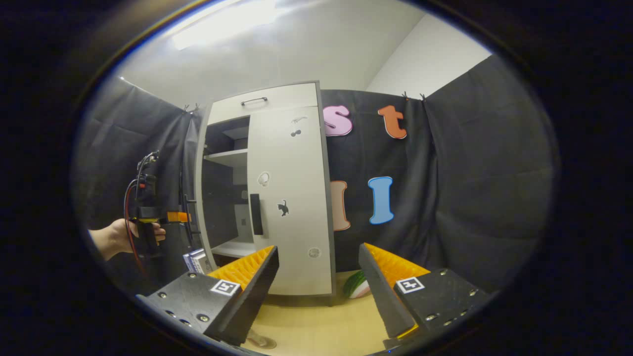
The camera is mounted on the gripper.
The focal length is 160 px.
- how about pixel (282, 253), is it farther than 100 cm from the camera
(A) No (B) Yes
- A
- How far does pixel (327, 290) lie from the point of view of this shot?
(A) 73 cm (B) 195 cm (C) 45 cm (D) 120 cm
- C
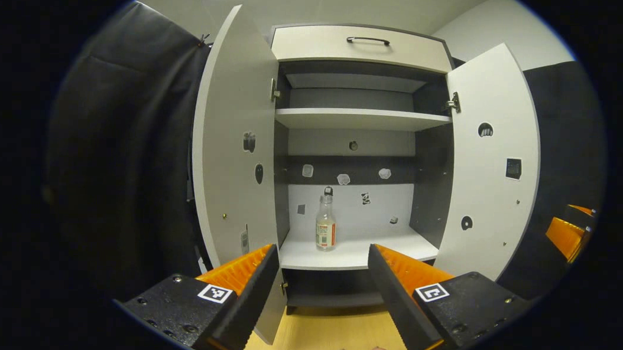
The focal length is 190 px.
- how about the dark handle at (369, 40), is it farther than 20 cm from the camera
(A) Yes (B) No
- A
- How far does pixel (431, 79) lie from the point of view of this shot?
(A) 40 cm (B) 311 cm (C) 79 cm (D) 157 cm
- A
